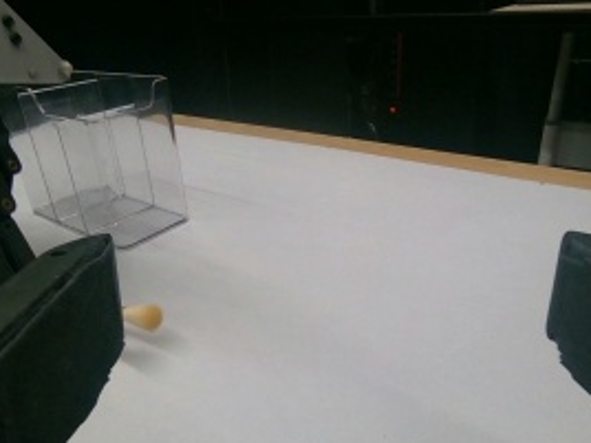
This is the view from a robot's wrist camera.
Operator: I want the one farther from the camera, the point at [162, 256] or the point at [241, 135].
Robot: The point at [241, 135] is deeper.
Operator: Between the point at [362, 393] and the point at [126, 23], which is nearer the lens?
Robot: Should be the point at [362, 393].
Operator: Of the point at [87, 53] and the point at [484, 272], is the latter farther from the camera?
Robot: No
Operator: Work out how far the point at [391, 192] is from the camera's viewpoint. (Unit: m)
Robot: Approximately 0.377 m.
